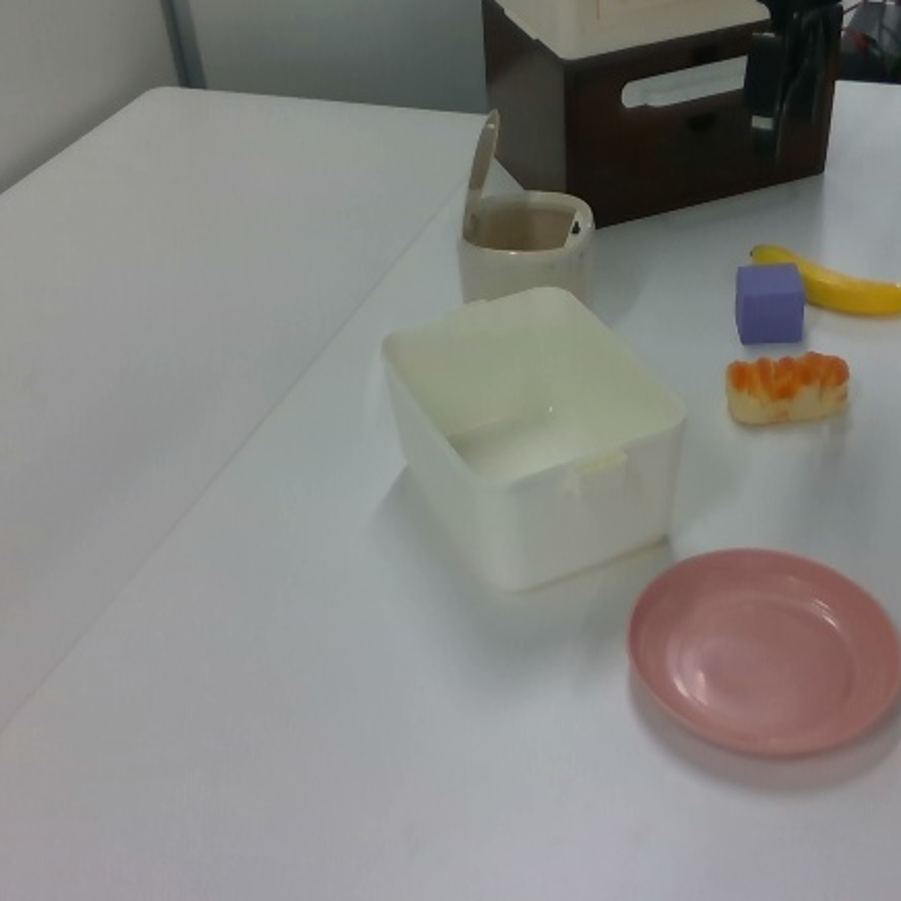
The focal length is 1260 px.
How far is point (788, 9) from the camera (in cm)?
96.7
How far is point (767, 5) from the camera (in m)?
0.975
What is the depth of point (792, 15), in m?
0.968
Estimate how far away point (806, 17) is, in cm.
99.4
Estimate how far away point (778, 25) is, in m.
0.977
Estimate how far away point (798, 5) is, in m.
0.963
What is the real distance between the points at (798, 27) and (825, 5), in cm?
2.7
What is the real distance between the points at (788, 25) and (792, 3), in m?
0.017
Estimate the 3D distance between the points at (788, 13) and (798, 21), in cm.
1.5
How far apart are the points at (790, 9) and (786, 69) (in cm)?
5.3
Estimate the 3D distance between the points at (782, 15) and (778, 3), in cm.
1.0
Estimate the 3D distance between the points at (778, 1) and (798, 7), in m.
0.017
